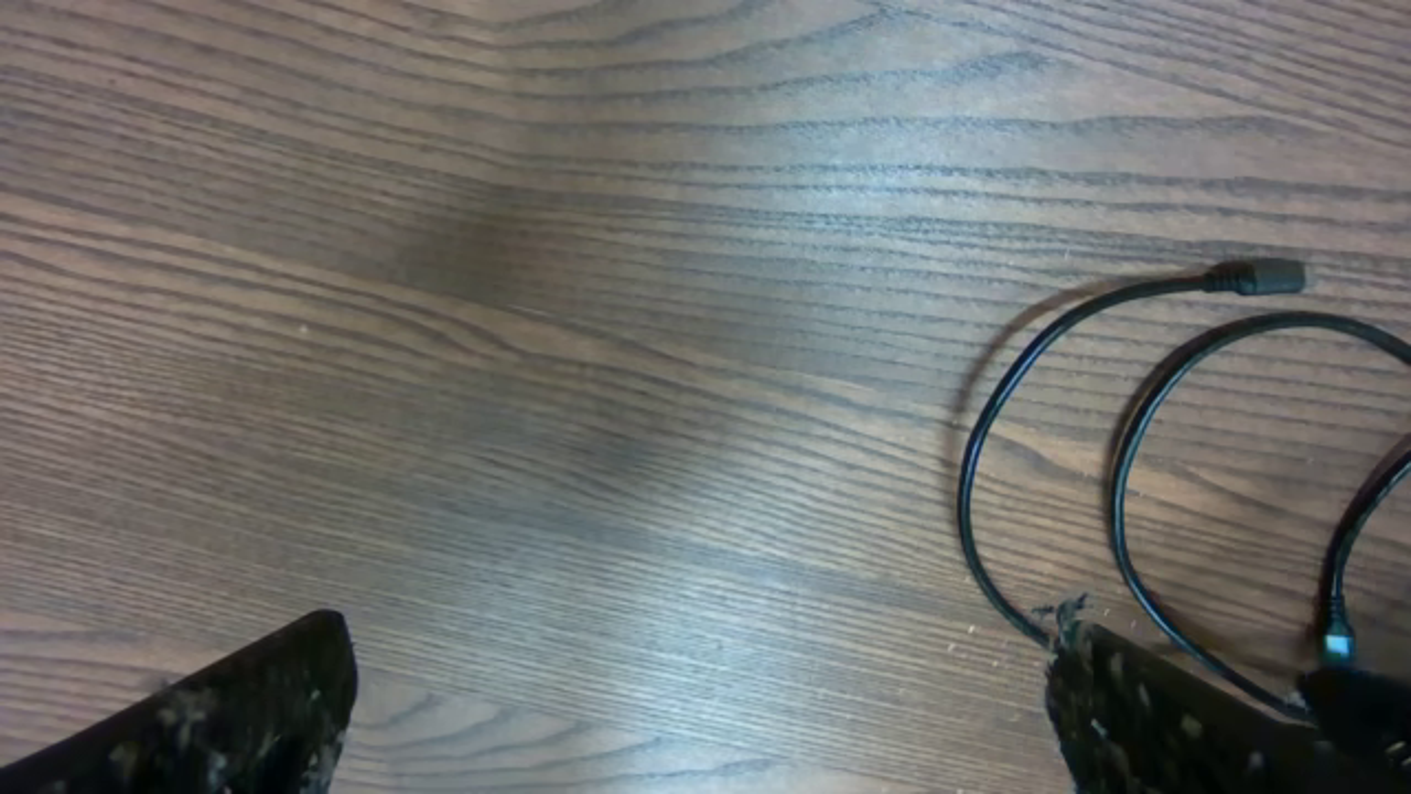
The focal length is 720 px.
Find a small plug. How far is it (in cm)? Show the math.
Pixel: (1251, 276)
Opposite edges: (1204, 276), (1304, 276)
Span in pixels = 1304 - 1204 = 100 px
Actual span ≈ 3.4 cm
Depth = focal length * actual span / span in pixels = 720 * 3.4 / 100 = 24.5 cm
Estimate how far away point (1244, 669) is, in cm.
29.1
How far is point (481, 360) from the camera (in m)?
0.25
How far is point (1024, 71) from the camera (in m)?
0.23
